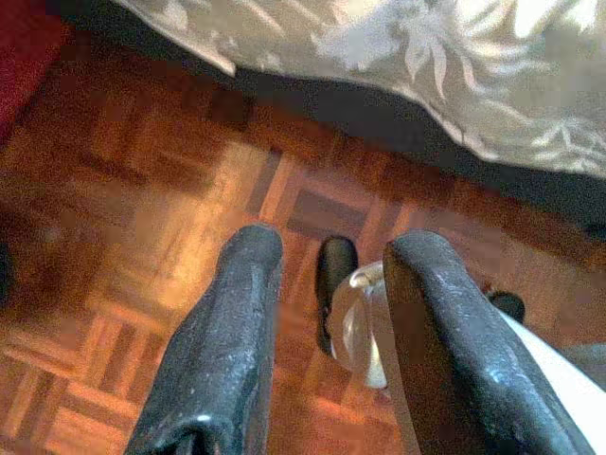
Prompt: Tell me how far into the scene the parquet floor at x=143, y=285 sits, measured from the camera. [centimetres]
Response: 64.8 centimetres.

